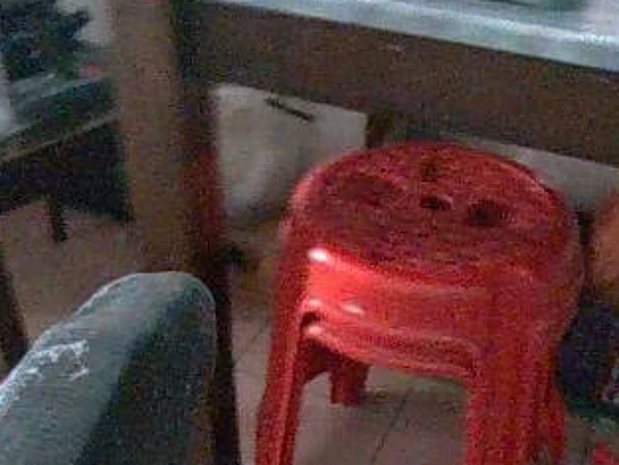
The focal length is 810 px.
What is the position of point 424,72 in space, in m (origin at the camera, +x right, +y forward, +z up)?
(0.078, 0.543, 0.108)

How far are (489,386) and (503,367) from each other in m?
0.022

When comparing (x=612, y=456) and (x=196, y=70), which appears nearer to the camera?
(x=196, y=70)

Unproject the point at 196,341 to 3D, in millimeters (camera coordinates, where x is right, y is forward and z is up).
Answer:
(-13, 95, -13)

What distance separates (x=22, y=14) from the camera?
990 mm

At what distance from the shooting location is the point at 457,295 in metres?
0.677

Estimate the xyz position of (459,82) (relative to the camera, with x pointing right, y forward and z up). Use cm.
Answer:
(10.1, 53.6, 10.0)

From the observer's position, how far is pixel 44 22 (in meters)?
1.026

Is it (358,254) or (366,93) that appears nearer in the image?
(366,93)

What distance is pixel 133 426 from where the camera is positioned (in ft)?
0.241

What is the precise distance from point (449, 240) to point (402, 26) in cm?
26.1

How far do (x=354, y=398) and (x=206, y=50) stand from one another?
25.68 inches

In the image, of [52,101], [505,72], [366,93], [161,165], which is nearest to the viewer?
[505,72]

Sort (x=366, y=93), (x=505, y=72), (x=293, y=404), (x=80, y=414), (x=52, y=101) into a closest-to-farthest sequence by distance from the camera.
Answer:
(x=80, y=414)
(x=505, y=72)
(x=366, y=93)
(x=293, y=404)
(x=52, y=101)

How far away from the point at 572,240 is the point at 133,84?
1.396 ft

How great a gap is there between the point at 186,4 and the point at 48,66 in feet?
1.620

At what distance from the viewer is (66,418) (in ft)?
0.218

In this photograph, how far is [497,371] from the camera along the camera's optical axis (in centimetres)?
70.6

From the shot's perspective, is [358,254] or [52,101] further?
[52,101]

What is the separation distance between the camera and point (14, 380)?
0.071 meters

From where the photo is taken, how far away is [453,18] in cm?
49.9

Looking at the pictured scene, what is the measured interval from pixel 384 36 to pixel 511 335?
0.976 ft

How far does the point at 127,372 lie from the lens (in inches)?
2.88
